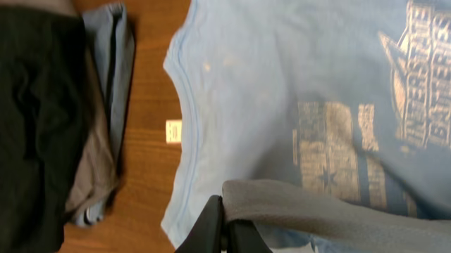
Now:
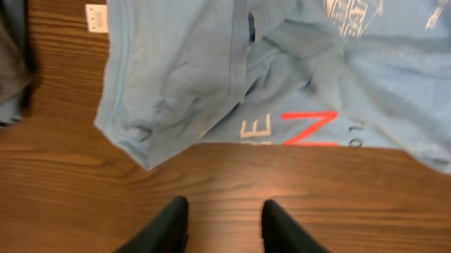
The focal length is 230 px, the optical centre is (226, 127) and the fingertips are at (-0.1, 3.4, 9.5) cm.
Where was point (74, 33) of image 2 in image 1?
[155, 144]
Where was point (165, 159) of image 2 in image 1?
out of view
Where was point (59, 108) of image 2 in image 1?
[134, 209]
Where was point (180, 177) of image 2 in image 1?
out of view
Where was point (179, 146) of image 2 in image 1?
out of view
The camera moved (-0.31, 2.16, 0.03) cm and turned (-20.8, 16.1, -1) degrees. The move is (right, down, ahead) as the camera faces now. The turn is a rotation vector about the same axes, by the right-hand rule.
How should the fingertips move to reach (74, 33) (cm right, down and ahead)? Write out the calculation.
Same point in image 1: (155, 144)
Lens distortion: small, but the shift is too small to rely on once the turn is undone
Depth ≈ 23.9 cm
Right of the camera ≈ -16.0 cm
Down from the camera ≈ -9.9 cm
From the fingertips = (right, down, depth) - fingertips = (-16.0, -9.9, 23.9) - (-0.1, 3.4, 9.5) = (-15.9, -13.3, 14.4) cm
Between the fingers? no
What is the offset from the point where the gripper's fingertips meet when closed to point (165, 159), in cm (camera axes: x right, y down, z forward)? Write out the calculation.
Same point in image 1: out of view, so can't triangulate
Depth ≈ 25.1 cm
Right of the camera = (x - centre x) · depth / focal length = (165 - 226) · 25.1 / 230 = -6.7 cm
Down from the camera = (y - centre y) · depth / focal length = (159 - 127) · 25.1 / 230 = 3.5 cm
From the fingertips = (right, down, depth) - fingertips = (-6.7, 3.5, 25.1) - (-0.1, 3.4, 9.5) = (-6.6, 0.1, 15.6) cm
Between the fingers? no
